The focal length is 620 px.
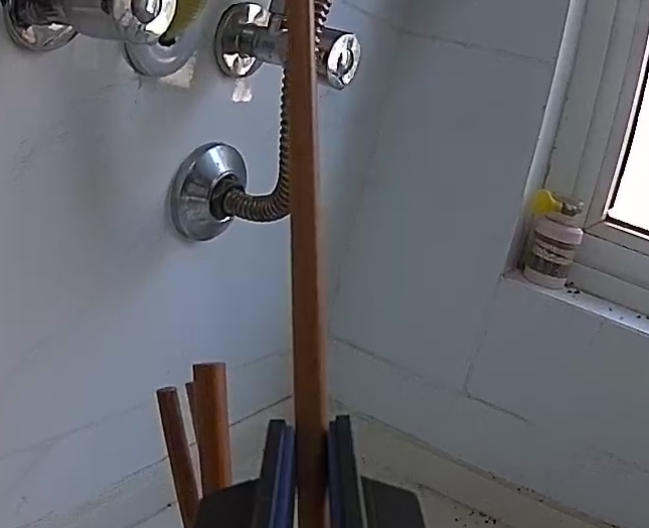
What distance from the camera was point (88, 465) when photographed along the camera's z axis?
377mm

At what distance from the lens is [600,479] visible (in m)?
0.493

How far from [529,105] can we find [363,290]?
0.233m

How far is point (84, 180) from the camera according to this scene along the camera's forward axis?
30.6cm

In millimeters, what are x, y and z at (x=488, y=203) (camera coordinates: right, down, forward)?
(142, -53, 523)

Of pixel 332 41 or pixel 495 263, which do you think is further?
pixel 495 263

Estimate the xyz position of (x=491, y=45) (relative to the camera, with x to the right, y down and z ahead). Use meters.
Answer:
(0.145, -0.191, 0.503)

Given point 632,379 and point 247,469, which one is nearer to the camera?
point 632,379

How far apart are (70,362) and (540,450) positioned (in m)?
0.406

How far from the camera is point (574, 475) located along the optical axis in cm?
50.6

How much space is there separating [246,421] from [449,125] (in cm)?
32.0

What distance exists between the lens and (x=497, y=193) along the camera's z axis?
0.518 m

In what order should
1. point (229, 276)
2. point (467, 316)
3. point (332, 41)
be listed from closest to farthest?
point (332, 41)
point (229, 276)
point (467, 316)

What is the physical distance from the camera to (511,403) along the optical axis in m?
0.531

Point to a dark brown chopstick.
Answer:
[303,222]

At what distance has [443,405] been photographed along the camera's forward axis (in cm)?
56.4

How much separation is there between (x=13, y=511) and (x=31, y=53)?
26.7 cm

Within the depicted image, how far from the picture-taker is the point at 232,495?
3.83 inches
